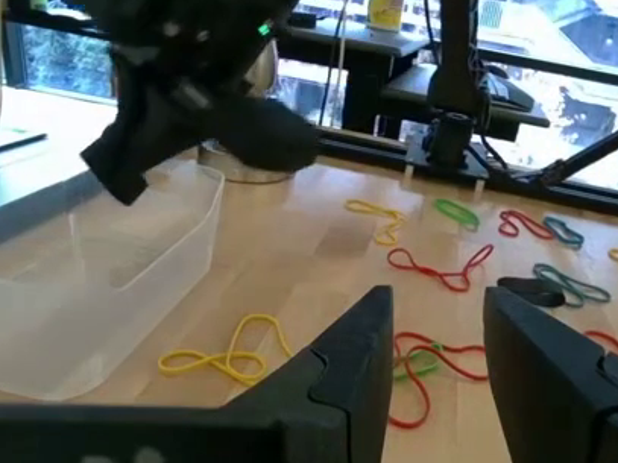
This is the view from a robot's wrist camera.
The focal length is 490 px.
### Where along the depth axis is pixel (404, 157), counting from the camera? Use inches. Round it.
Approx. 29 inches.

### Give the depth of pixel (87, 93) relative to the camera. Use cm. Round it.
Approx. 330 centimetres.

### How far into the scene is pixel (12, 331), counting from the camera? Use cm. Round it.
Approx. 27 centimetres.

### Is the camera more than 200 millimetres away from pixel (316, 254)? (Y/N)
Y.

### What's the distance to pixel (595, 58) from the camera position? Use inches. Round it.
Approx. 103 inches.

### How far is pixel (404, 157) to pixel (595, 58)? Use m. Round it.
Approx. 2.57 metres.

